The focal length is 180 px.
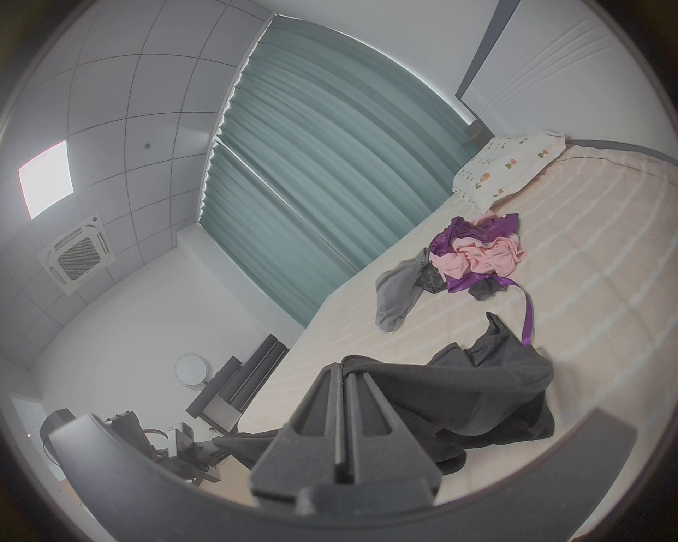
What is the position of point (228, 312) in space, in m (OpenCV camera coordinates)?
(-1.827, 0.683, 2.723)

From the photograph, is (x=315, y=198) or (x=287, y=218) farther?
(x=287, y=218)

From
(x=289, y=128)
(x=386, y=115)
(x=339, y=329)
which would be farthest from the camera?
(x=289, y=128)

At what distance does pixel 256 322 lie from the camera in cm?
270.4

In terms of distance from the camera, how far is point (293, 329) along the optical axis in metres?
2.923

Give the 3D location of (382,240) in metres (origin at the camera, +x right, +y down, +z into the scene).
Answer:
(0.437, -0.308, 1.754)

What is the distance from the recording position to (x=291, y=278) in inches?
100.49

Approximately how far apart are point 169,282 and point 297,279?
2208 mm

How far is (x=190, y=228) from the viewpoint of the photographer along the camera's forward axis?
264.5 cm

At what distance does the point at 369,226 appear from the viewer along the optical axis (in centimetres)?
173.4

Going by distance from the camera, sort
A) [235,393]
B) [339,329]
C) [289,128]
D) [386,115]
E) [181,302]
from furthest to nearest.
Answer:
1. [181,302]
2. [235,393]
3. [289,128]
4. [386,115]
5. [339,329]

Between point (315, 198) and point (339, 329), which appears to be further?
point (315, 198)

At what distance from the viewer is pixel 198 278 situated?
8.821 ft

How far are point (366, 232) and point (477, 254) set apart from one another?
1.448 metres

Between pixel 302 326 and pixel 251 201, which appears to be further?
pixel 302 326

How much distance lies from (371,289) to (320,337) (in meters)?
0.410

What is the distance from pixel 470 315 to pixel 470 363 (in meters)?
0.138

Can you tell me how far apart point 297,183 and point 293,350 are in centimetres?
158.0

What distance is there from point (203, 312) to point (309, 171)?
8.591 feet

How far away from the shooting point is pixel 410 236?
118.0cm

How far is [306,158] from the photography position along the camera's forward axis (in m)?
1.587

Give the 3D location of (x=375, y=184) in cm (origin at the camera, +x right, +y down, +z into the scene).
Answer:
(32.8, -76.5, 150.5)

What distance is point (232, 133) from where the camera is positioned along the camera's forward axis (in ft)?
5.496
